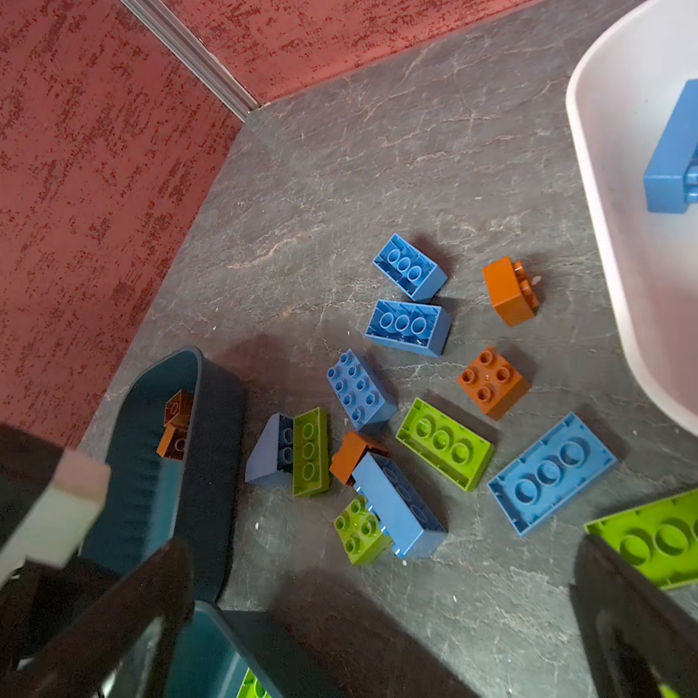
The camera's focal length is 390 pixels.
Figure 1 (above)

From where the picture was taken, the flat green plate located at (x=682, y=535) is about eighteen centimetres away.
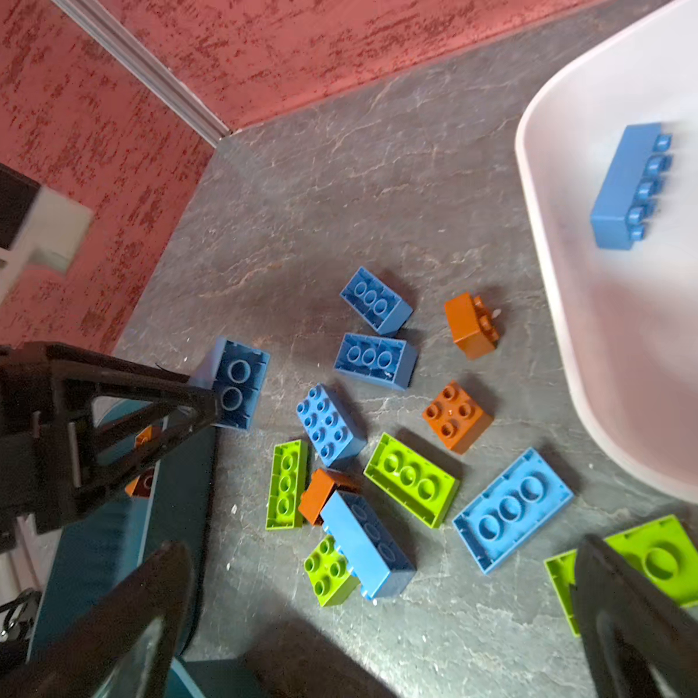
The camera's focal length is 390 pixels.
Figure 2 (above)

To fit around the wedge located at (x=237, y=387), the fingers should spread three centimetres.
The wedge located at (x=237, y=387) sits twenty-four centimetres from the camera.
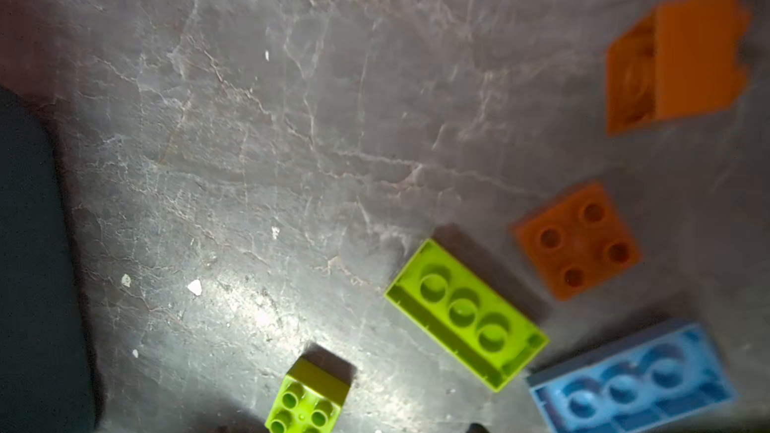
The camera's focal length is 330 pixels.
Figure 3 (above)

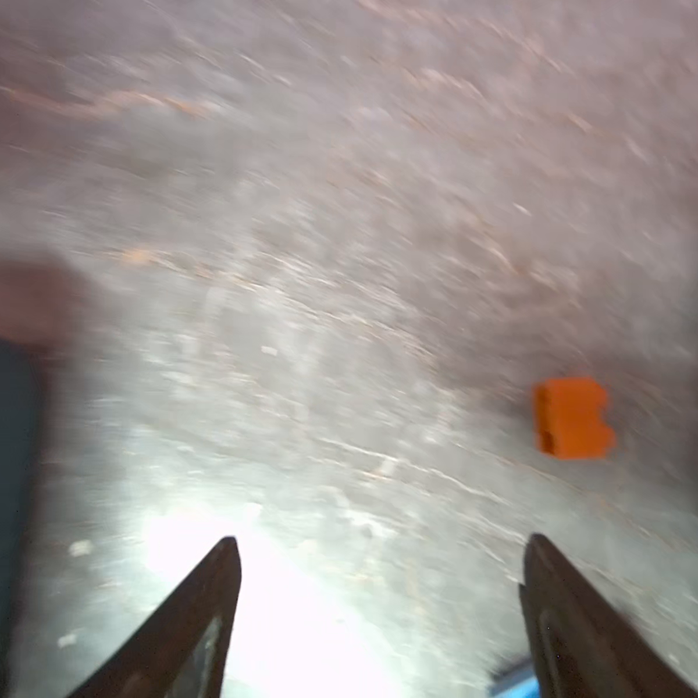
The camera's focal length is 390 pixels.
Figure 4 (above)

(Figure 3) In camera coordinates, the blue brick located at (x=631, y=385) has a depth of fourteen centimetres.
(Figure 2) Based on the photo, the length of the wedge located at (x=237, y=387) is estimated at five centimetres.
